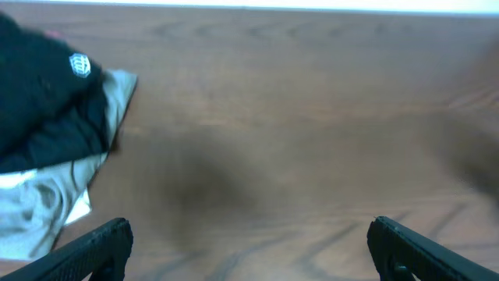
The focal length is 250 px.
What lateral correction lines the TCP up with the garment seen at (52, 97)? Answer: left: 0.212 m
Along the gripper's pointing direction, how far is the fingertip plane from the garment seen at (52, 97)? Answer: 0.190 m
